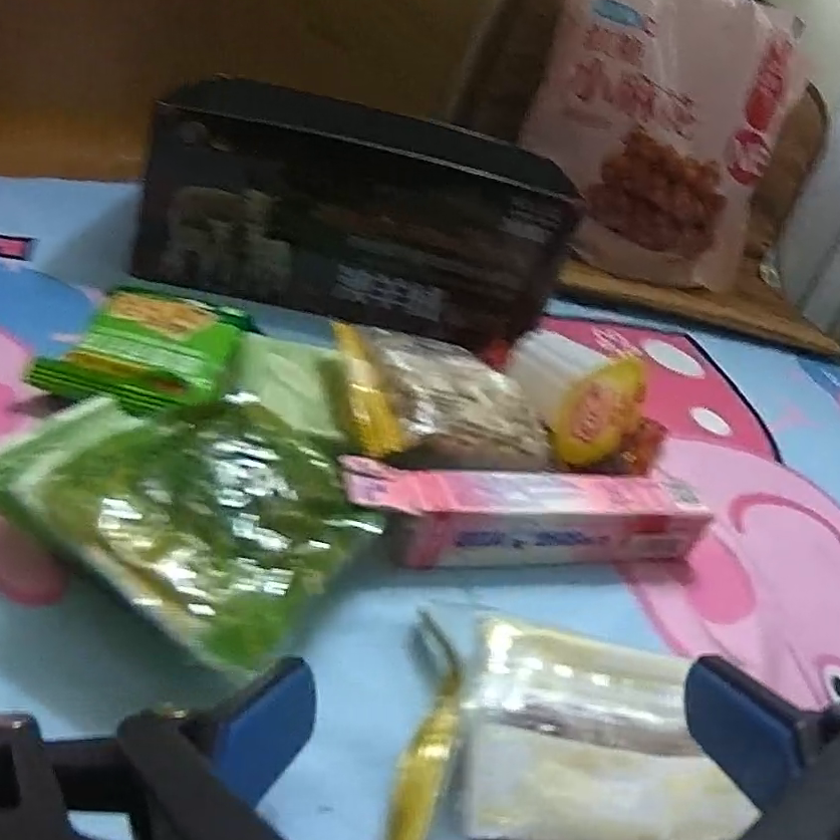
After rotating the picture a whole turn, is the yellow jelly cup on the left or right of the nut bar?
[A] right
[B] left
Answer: A
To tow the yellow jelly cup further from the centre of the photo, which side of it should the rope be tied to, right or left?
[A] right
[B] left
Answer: A
